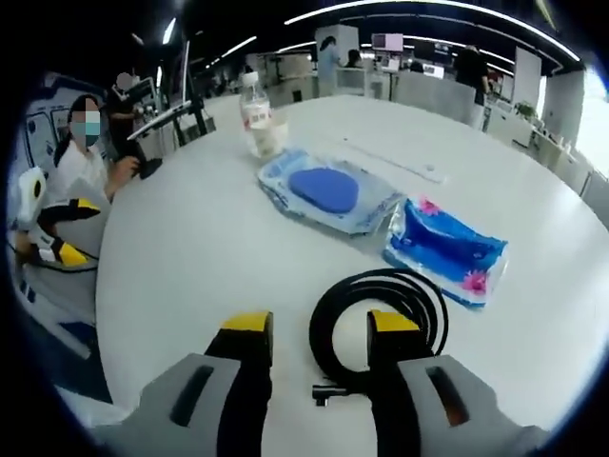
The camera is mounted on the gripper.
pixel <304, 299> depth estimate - 171 mm.
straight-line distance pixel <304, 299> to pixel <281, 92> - 5395 mm.
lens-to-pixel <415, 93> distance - 833 mm.
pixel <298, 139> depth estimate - 449 mm.
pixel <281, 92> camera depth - 4306 mm.
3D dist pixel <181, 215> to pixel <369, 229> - 287 mm.
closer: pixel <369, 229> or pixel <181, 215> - Pixel <369, 229>.
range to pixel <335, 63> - 2669 mm.
